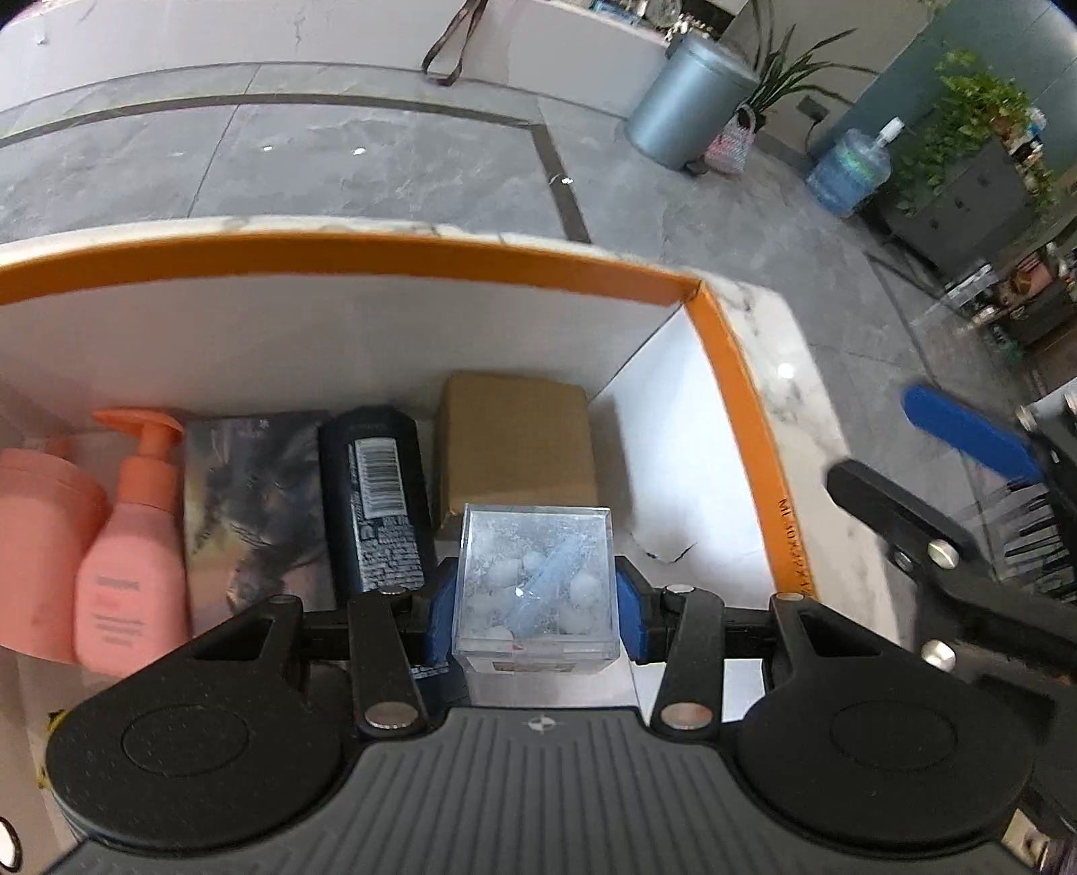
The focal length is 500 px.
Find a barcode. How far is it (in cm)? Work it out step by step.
Position in the image: (377, 499)
Edges: (357, 481), (401, 474)
Apparent span = sqrt((401 - 357)**2 + (481 - 474)**2) = 45 px
Real span ~ 1.6 cm
Distance = focal length * real span / apparent span = 500 * 1.6 / 45 = 17.8 cm
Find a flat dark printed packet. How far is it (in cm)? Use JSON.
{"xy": [253, 512], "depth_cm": 16.2}
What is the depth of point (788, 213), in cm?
153.1
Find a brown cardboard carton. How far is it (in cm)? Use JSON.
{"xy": [515, 451], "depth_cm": 18.9}
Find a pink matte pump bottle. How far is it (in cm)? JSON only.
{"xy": [132, 539], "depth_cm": 12.7}
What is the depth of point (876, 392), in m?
1.260
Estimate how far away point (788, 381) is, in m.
0.365
